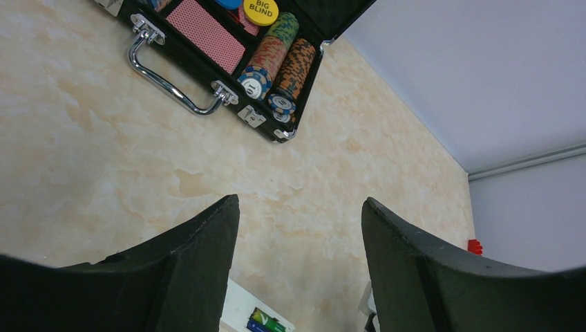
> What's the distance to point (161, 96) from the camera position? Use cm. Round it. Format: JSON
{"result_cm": 32}
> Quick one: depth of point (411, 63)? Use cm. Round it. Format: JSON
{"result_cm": 70}
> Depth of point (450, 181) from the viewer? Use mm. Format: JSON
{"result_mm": 815}
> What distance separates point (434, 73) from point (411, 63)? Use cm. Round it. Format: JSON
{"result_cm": 6}
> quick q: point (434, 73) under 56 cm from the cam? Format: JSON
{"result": false}
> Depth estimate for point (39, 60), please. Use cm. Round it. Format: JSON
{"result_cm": 25}
